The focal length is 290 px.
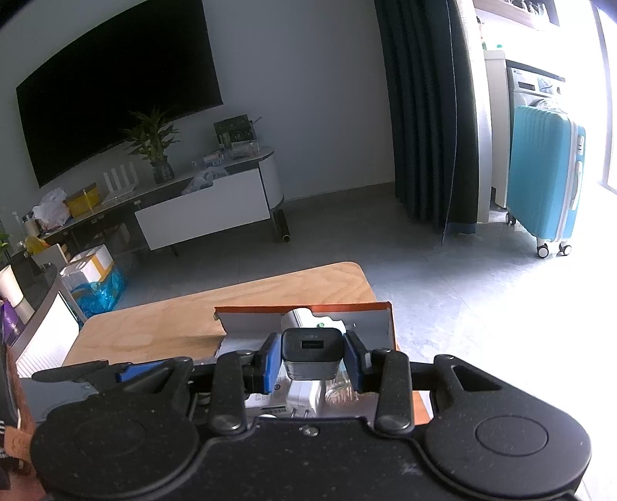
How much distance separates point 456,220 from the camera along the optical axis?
108.4cm

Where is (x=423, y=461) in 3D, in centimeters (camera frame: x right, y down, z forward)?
(2.2, 3.7, 4.4)

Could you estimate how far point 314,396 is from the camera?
238 mm

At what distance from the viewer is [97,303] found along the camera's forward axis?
3.439 ft

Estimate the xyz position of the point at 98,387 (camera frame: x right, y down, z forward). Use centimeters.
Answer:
(-14.1, 7.7, 14.2)

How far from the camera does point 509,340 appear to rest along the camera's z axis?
2.182ft

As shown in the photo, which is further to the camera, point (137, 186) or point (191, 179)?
point (137, 186)

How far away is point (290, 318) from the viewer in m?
0.302

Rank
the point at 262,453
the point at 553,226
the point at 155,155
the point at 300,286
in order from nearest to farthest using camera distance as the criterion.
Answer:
1. the point at 262,453
2. the point at 300,286
3. the point at 553,226
4. the point at 155,155

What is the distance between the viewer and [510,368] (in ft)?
1.961

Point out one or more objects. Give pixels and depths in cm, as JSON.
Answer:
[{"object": "black USB charger", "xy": [312, 352], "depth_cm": 12.5}]

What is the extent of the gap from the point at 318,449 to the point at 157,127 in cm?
143.0

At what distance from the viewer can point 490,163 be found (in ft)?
3.293

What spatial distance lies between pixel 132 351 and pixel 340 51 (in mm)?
1496

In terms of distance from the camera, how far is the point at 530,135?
0.811 metres

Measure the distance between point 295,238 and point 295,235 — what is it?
34 mm

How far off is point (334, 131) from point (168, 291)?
113.9 cm

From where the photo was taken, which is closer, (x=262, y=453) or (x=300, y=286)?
(x=262, y=453)
